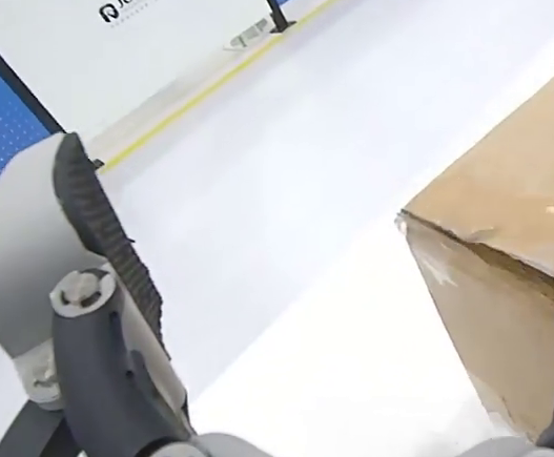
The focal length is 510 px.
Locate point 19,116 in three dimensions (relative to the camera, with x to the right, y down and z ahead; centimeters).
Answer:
(-124.4, -54.7, 256.2)

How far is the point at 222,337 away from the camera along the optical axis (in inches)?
57.61

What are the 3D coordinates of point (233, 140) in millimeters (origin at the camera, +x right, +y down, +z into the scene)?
(-191, -391, 2268)

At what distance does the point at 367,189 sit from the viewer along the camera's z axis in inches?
62.58

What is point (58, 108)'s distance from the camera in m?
2.640

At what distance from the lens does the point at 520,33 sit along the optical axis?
177.9 cm

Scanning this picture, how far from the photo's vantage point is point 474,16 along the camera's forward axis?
80.69 inches

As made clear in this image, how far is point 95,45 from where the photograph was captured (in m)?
2.610

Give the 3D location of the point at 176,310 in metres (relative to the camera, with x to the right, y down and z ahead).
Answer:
(-0.301, 0.244, 1.639)

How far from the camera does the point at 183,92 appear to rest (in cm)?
300.8

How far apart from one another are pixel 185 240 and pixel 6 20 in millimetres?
1463

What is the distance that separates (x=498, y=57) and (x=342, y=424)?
179.0 cm

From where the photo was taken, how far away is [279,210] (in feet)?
5.724

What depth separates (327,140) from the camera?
74.83 inches
